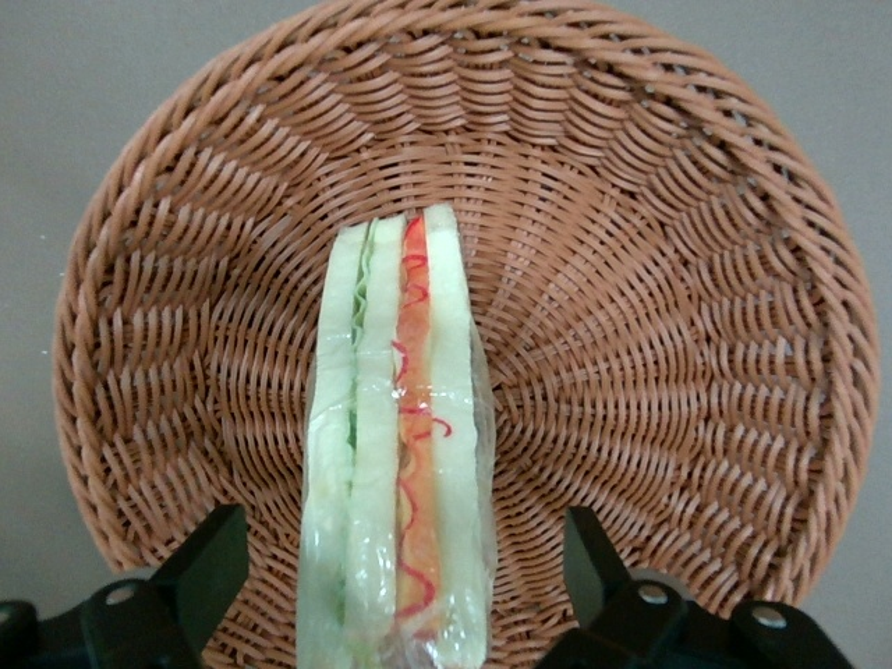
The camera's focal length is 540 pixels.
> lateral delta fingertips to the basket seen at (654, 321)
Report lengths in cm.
right by 10cm
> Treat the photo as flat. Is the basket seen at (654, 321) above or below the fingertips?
above
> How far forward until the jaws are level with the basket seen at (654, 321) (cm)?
7cm
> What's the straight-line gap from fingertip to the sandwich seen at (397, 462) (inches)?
1in
